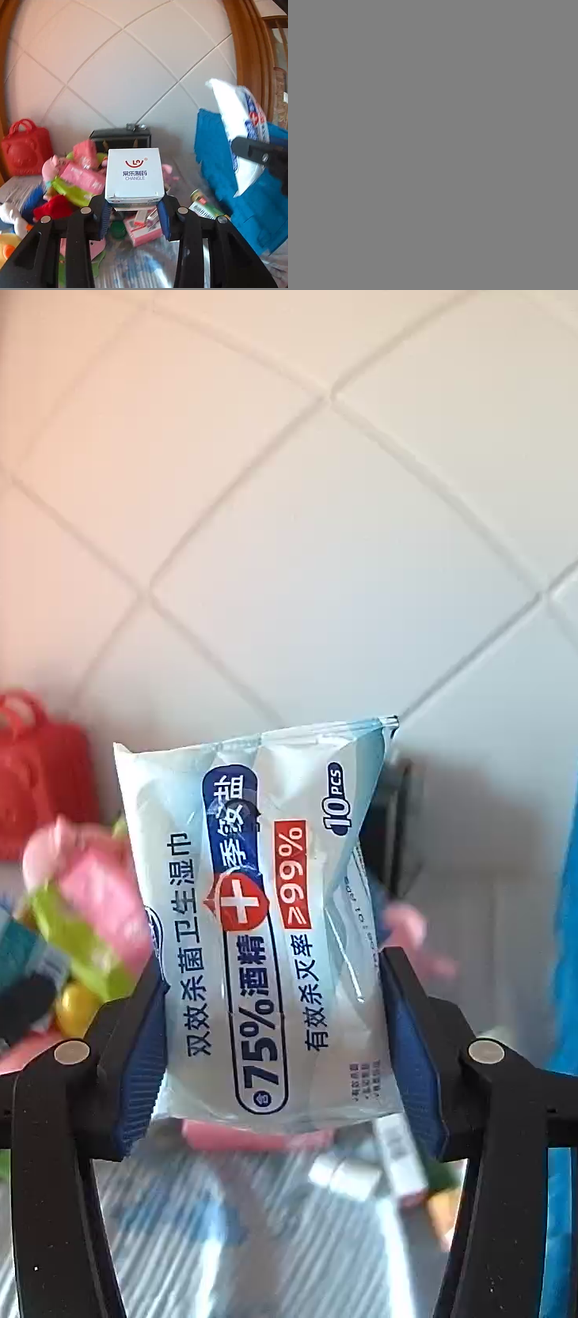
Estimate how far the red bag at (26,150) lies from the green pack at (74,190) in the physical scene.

0.401 m.

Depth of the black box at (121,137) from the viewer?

0.572 m.

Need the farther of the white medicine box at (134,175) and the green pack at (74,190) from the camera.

The green pack.

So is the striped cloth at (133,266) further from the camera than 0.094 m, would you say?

Yep.

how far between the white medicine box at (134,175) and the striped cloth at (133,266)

0.301 m.

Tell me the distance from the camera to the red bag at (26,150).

0.451 m.

